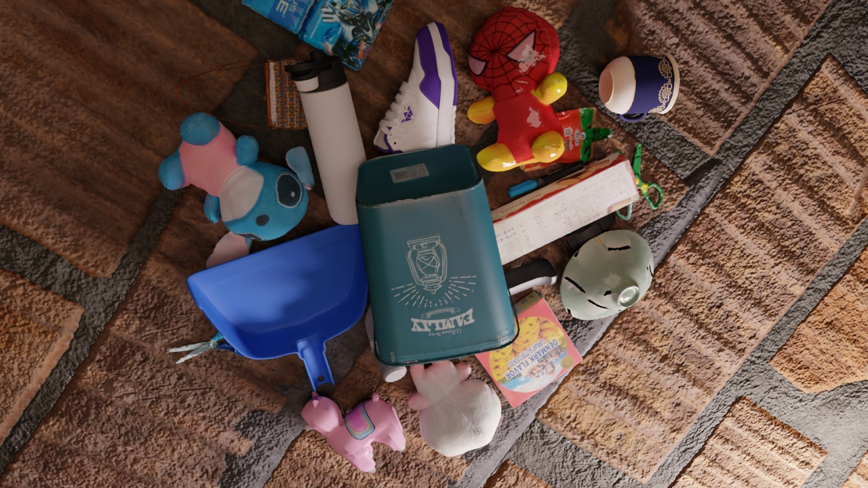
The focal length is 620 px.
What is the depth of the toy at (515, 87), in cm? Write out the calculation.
Edge pixels: (507, 6), (506, 171)
True size ≈ 22.4 cm
Size in pixels = √((507 - 506)² + (171 - 6)²) = 165 px
Distance = focal length · true size / size in pixels = 620 · 22.4 / 165 = 84.2 cm
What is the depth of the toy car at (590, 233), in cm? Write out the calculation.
Edge pixels: (566, 246), (616, 214)
True size ≈ 9.3 cm
Size in pixels = √((616 - 566)² + (246 - 214)²) = 59 px
Distance = focal length · true size / size in pixels = 620 · 9.3 / 59 = 97.7 cm
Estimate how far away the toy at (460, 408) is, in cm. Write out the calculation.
Edge pixels: (448, 360), (448, 457)
True size ≈ 15.5 cm
Size in pixels = 457 - 360 = 97 px
Distance = focal length · true size / size in pixels = 620 · 15.5 / 97 = 99.1 cm
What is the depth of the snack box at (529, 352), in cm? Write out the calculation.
Edge pixels: (488, 375), (560, 323)
True size ≈ 14.5 cm
Size in pixels = √((560 - 488)² + (375 - 323)²) = 89 px
Distance = focal length · true size / size in pixels = 620 · 14.5 / 89 = 101.0 cm
